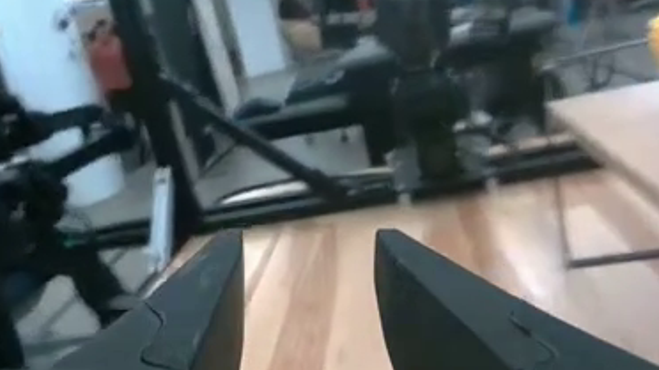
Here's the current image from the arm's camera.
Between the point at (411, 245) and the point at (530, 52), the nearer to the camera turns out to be the point at (411, 245).
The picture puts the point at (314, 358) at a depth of 18.7 inches.
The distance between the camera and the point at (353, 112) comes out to 50.8 inches.
